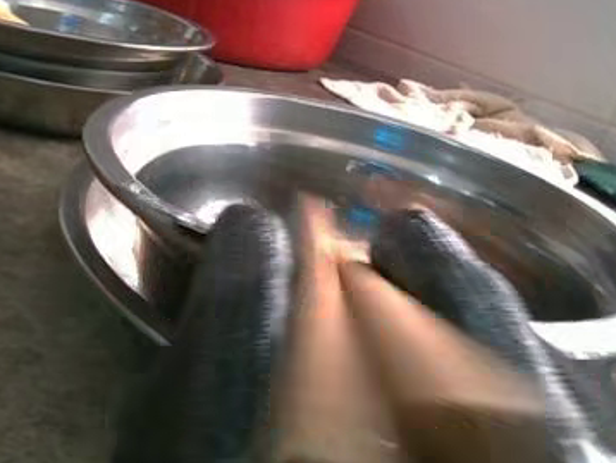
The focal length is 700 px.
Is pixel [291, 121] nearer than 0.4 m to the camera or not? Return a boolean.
True
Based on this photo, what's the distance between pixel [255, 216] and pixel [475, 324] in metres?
0.032 m
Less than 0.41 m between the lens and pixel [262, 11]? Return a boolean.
False
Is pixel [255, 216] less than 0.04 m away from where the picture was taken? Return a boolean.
False
